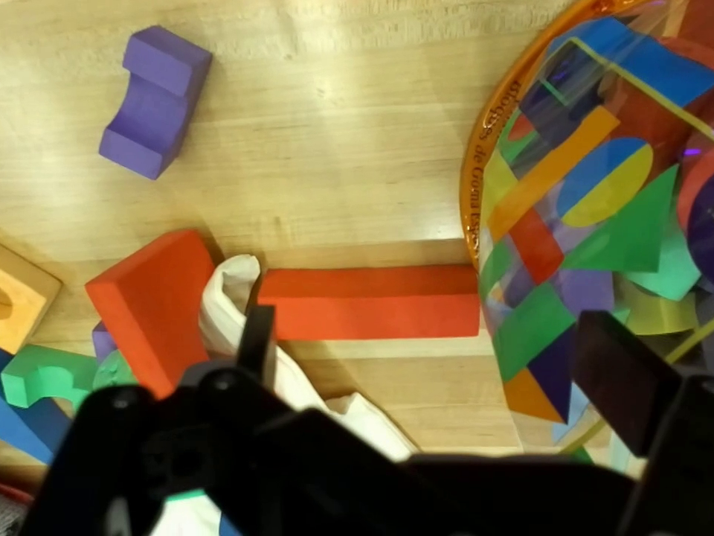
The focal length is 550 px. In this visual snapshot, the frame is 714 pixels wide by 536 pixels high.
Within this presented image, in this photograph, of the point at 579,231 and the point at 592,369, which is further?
the point at 579,231

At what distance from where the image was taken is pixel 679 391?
12.0cm

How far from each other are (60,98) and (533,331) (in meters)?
0.318

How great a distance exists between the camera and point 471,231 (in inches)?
14.30

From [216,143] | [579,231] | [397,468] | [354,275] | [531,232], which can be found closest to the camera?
[397,468]

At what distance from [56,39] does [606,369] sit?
34.6 centimetres

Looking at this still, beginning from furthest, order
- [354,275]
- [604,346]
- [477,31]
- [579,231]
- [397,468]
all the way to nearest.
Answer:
[354,275] → [477,31] → [579,231] → [604,346] → [397,468]

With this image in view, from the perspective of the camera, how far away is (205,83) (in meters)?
0.330

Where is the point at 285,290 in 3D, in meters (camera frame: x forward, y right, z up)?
(0.374, -0.049, -0.016)

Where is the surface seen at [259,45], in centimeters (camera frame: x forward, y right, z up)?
(31.8, -5.8, 13.1)

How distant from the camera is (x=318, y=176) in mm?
359

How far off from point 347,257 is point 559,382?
224 millimetres

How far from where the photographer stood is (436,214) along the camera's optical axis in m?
0.372

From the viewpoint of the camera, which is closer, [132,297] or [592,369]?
[592,369]

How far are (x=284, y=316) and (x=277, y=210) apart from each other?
0.074 m

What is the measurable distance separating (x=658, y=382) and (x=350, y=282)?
0.264m

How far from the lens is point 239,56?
322mm

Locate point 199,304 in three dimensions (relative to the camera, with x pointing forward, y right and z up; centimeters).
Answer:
(37.0, -10.8, -2.5)

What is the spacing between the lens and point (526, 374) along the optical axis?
197 millimetres

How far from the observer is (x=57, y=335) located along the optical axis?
45.4 centimetres

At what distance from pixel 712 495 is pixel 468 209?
282 millimetres

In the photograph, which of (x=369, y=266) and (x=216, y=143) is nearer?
(x=216, y=143)

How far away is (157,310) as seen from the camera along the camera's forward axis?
34.0cm
